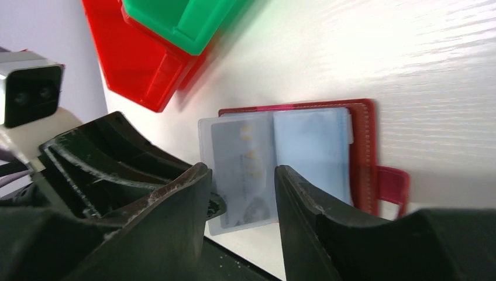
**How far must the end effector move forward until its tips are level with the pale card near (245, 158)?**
approx. 1.3in

